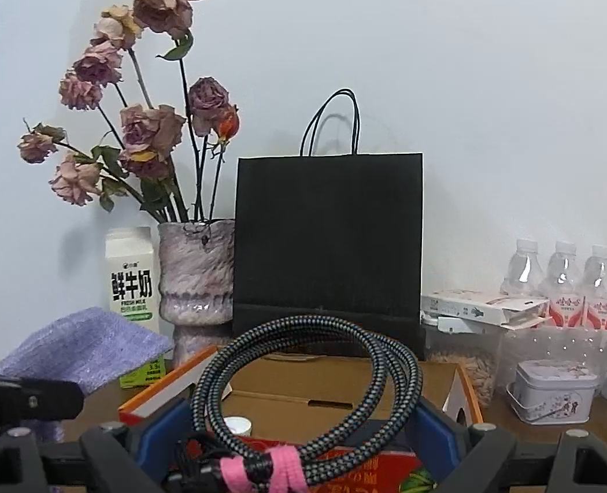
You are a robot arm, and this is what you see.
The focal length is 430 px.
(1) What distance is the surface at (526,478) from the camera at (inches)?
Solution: Around 3.1 inches
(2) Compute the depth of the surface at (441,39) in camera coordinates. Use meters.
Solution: Around 0.595 meters
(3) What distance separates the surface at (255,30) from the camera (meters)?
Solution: Around 0.672 meters
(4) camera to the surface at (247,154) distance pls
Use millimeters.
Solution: Around 689 millimeters
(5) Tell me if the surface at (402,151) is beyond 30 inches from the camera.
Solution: No
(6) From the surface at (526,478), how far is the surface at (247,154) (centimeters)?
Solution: Around 65.9 centimeters
